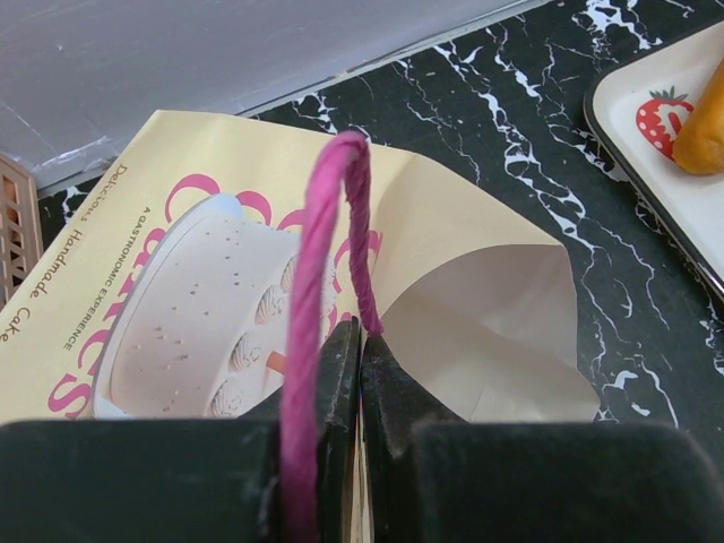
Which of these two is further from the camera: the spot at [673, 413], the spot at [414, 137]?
the spot at [414, 137]

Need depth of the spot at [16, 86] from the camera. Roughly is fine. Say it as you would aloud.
thirty-five centimetres

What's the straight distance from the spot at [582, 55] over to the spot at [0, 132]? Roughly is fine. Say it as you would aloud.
forty-seven centimetres

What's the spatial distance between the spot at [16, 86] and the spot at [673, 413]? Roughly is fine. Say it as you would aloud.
fifty centimetres

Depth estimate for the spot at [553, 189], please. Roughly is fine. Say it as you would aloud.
thirty-six centimetres

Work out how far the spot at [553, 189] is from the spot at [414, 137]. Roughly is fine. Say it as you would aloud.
eleven centimetres

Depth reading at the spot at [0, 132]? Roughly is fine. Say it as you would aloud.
thirty-eight centimetres

